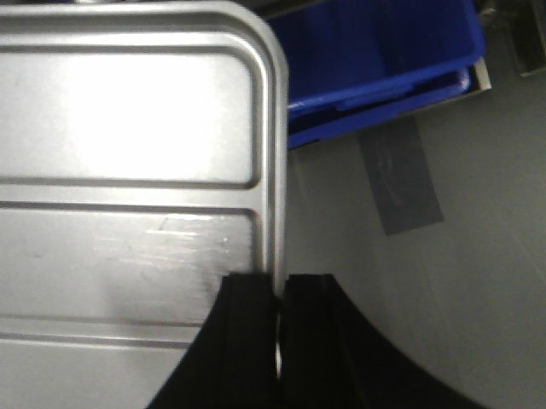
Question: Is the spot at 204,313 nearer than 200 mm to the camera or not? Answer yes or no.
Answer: yes

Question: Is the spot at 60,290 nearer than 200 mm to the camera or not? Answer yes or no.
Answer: yes

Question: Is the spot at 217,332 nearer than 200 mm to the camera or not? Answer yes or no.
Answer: yes

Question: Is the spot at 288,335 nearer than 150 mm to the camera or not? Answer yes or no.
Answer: yes

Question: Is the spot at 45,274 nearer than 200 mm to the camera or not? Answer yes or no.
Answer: yes

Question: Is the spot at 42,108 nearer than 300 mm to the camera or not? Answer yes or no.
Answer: yes

